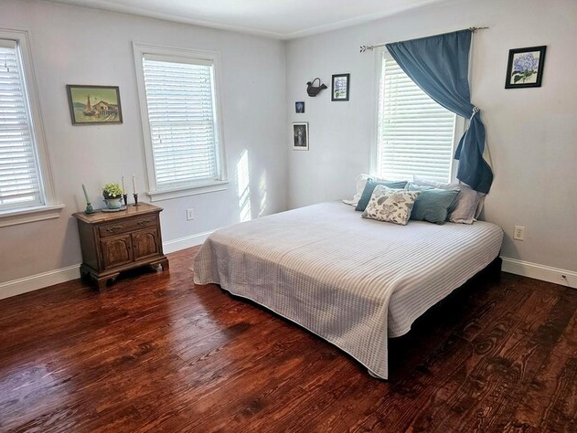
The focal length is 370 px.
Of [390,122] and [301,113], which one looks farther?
[301,113]

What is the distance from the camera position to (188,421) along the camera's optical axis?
1.78m

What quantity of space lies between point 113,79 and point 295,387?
3136mm

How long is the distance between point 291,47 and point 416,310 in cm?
383

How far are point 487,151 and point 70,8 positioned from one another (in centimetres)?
381

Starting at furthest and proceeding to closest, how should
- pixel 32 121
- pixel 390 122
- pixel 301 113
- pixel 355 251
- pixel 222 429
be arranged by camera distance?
pixel 301 113, pixel 390 122, pixel 32 121, pixel 355 251, pixel 222 429

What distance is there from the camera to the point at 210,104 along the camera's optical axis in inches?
167

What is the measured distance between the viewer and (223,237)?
10.1 feet

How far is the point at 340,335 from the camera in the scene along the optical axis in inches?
89.1

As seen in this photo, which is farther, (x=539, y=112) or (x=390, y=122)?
(x=390, y=122)

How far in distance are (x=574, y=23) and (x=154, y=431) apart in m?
3.81

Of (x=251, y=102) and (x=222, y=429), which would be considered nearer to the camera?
(x=222, y=429)

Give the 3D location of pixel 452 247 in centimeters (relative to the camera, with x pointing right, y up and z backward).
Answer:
(118, -22, -267)

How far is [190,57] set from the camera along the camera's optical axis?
3.94 metres

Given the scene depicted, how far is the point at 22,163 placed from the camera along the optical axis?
3.08 m

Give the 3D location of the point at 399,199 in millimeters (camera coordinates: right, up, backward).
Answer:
(997, 152, -3331)

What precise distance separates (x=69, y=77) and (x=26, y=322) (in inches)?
80.4

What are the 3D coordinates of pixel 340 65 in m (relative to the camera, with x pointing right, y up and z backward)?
(0.60, 1.75, -4.26)

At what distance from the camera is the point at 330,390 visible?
6.44ft

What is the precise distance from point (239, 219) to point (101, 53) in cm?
233

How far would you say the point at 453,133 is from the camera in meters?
3.48

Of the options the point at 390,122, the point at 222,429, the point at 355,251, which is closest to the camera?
the point at 222,429

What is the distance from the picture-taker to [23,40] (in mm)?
2924
